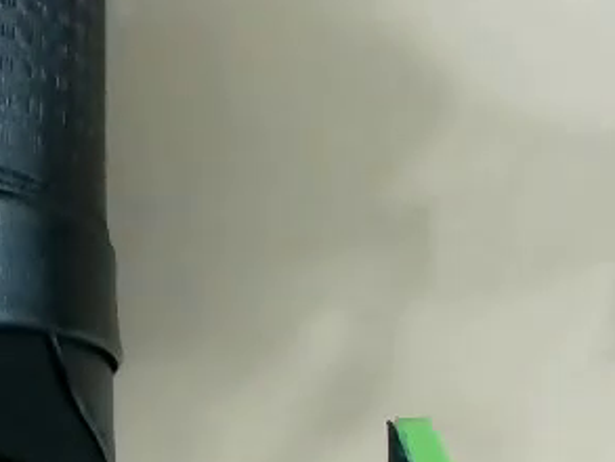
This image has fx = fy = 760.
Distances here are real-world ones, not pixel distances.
**Measure the straight-line distance from the spot at (x=87, y=410) to the spot at (x=198, y=196). Round it. Tell me briefly.**
About 9 centimeters, straight-line.

**is the spot at (x=198, y=196) closer than 10 centimeters to the camera
Reply YES or NO.**
NO

**From where this photo was taken, how far away is the spot at (x=527, y=402)? Round it. Tell me briefly.**
It's roughly 27 centimeters from the lens.

**Kindly provide the distance between the spot at (x=527, y=402) and the spot at (x=408, y=192). Round it. Tell me briefly.**
My estimate is 10 centimeters.

